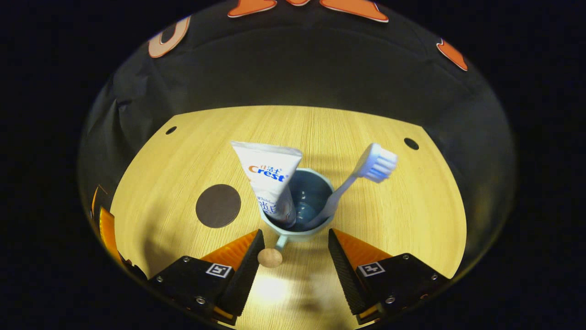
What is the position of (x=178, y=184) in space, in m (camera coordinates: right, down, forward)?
(-0.250, 0.013, 0.270)

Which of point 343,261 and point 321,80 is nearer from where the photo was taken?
point 343,261

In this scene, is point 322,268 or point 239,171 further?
point 239,171

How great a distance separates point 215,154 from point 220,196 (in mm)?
131

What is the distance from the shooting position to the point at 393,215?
0.709ft

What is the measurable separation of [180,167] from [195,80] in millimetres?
380

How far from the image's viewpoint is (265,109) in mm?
437

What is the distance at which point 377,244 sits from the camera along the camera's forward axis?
0.620ft

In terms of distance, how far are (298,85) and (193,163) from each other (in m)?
0.38

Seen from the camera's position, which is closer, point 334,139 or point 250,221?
point 250,221

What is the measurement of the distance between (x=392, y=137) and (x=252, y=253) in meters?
0.44

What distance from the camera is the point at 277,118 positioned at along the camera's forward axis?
401 mm

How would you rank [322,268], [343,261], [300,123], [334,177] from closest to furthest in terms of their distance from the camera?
[343,261]
[322,268]
[334,177]
[300,123]

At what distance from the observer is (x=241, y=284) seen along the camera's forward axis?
6.9cm

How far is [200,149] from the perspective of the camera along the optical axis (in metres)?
0.34

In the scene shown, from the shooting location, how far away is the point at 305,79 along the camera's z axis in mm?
338

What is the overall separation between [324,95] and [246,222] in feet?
1.41

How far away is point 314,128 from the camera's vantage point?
36.5 centimetres

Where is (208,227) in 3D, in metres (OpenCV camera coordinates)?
(-0.137, 0.092, 0.216)

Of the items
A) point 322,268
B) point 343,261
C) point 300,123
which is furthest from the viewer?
point 300,123

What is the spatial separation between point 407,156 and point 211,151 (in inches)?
19.48

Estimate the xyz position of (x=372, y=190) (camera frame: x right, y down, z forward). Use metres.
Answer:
(0.154, 0.023, 0.251)

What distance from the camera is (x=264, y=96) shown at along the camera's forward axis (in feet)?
1.36
